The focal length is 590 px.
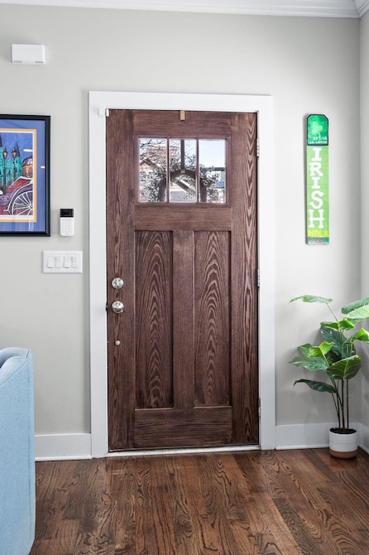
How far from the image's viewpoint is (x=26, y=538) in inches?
87.7

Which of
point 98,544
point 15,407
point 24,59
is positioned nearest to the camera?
point 15,407

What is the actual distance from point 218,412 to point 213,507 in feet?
2.79

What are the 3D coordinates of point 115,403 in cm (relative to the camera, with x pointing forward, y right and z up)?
(354, -41, -74)

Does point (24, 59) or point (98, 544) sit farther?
point (24, 59)

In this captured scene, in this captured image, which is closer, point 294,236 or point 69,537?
point 69,537

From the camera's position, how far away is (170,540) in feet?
8.13

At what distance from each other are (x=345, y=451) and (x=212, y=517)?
3.48ft

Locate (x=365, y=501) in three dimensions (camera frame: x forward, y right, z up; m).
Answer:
(2.80, 0.86, -1.06)

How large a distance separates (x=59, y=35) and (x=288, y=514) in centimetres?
286

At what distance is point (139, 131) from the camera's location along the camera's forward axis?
350cm

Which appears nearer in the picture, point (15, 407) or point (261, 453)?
point (15, 407)

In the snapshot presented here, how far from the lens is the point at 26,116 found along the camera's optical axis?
11.2ft

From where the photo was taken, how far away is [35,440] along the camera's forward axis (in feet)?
11.5

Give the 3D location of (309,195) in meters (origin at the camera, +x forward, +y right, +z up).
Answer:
(3.57, 0.76, 0.50)

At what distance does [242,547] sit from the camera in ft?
7.89

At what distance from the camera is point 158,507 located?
9.18 ft

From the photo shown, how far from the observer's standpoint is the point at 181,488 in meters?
3.03

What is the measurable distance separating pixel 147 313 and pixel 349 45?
6.79 feet

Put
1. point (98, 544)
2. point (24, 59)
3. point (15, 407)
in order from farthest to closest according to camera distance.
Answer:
1. point (24, 59)
2. point (98, 544)
3. point (15, 407)

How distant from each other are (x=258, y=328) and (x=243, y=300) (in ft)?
0.64

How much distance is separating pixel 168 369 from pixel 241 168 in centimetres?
129

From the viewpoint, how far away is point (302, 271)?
3.59 metres
